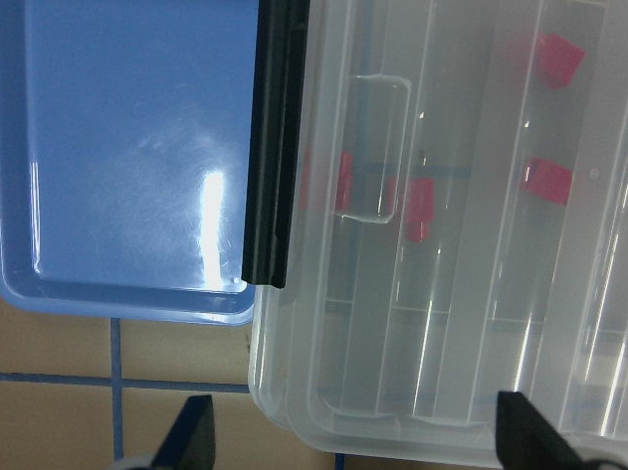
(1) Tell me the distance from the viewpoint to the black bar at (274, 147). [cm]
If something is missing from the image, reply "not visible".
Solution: 25.9 cm
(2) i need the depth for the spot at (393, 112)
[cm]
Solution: 43.2 cm
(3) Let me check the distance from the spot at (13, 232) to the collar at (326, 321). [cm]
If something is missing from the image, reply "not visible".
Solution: not visible
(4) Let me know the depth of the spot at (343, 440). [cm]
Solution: 30.5 cm
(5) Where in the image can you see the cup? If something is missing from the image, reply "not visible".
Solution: not visible
